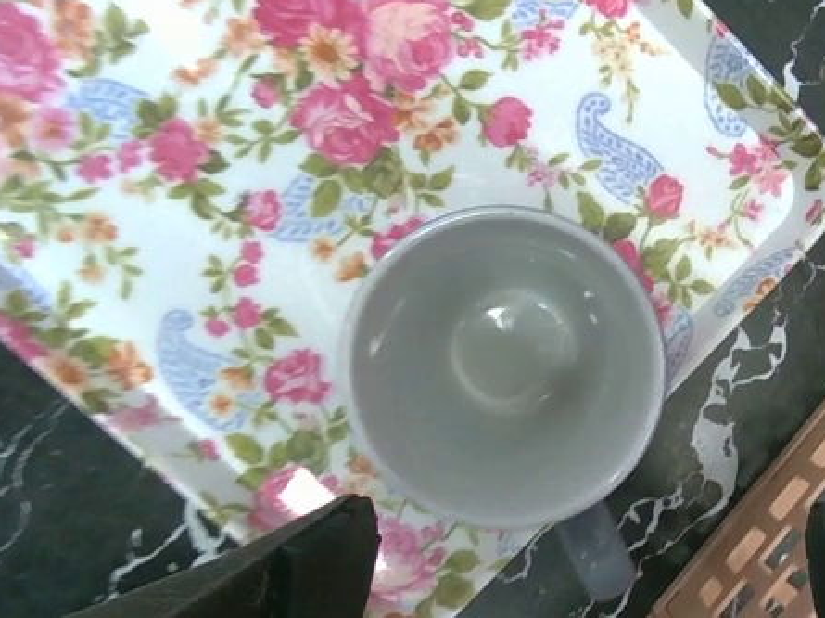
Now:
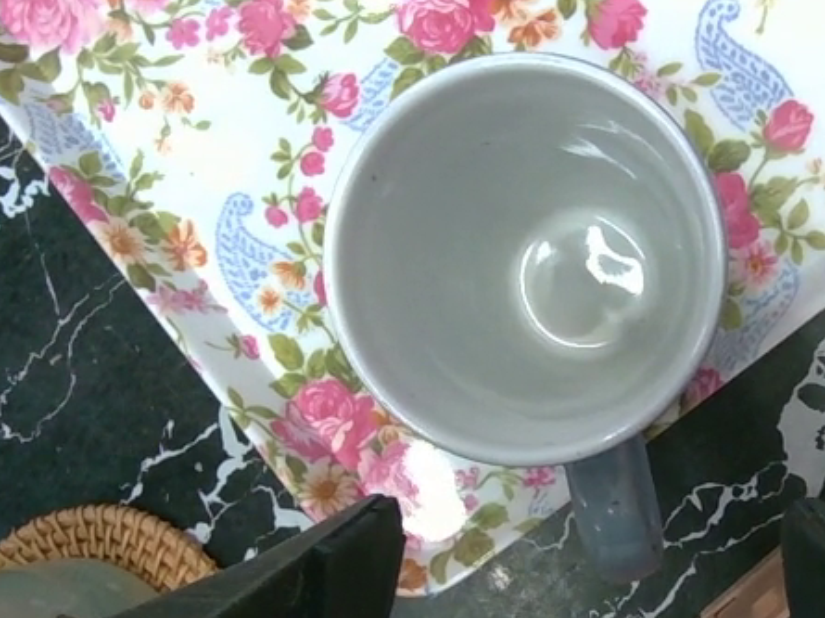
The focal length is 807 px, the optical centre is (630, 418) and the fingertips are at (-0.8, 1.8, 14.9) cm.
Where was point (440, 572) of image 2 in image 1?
out of view
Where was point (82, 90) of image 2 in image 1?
out of view
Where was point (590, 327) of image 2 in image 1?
[524, 387]
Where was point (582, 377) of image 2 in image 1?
[542, 435]
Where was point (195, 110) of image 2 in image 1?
[119, 238]
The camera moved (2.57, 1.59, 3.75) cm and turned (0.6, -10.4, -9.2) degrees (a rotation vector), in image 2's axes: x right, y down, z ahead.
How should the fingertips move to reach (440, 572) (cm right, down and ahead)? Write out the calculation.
Match in image 1: out of view, so can't triangulate
Depth by eye ≈ 22.2 cm
Right of the camera = (x − centre x) × depth ÷ focal length = (440 − 630) × 22.2 ÷ 807 = -5.2 cm
Down from the camera = (y − centre y) × depth ÷ focal length = (572 − 418) × 22.2 ÷ 807 = 4.2 cm
Offset = (right, down, depth) − fingertips = (-5.2, 4.2, 22.2) − (-0.8, 1.8, 14.9) = (-4.4, 2.4, 7.3) cm
Between the fingers? no
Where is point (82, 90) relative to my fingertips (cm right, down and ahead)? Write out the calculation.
Match in image 1: out of view, so can't triangulate
Depth by eye ≈ 23.1 cm
Right of the camera ≈ -15.9 cm
Down from the camera ≈ -9.5 cm
Offset = (right, down, depth) − fingertips = (-15.9, -9.5, 23.1) − (-0.8, 1.8, 14.9) = (-15.1, -11.3, 8.2) cm
Between the fingers? no
